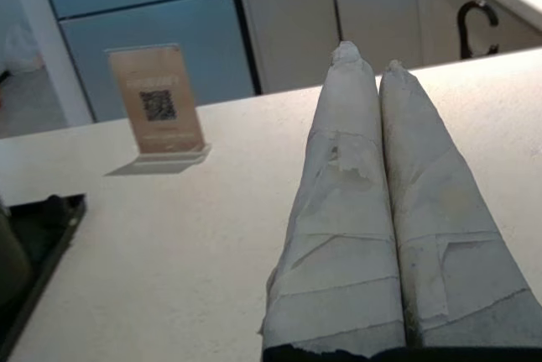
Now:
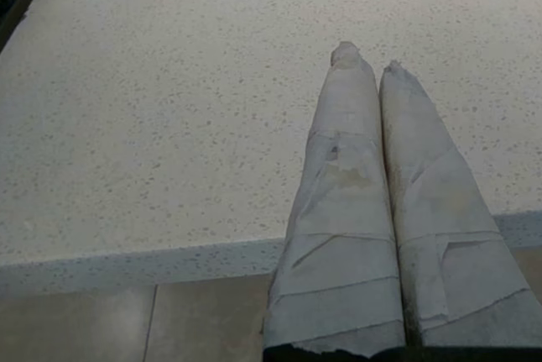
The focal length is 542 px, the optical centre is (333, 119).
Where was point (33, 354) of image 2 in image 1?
out of view
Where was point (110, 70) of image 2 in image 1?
[146, 294]
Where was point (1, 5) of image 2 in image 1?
[53, 238]
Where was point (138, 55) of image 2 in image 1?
[171, 277]
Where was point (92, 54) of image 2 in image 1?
[131, 278]
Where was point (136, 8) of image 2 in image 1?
[167, 233]
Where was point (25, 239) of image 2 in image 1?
out of view
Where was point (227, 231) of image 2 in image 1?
out of view
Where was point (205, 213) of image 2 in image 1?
out of view
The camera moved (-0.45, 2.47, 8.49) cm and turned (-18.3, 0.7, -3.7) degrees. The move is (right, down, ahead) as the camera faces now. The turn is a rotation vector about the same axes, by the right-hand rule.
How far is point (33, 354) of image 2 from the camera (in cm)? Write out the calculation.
Match in image 1: out of view, so can't triangulate
Depth by eye ~ 122.1 cm
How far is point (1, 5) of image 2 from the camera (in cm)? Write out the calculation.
Match in image 1: (53, 238)
Lens distortion: small
With the camera's turn undone = (53, 238) rotated by (18.3, -0.7, 3.7) degrees = (47, 45)
Parallax in x = 47 - 1 = 46 px
Pixels from centre = 47 - 333 = -286 px
Depth = (focal length * move right - pixels from centre * move ahead) / parallax = (542 * (-0.45) - (-286) * 8.49) / 46 = (-243.9 - (-2428.14)) / 46 = 2184.24 / 46 = 47.5 cm
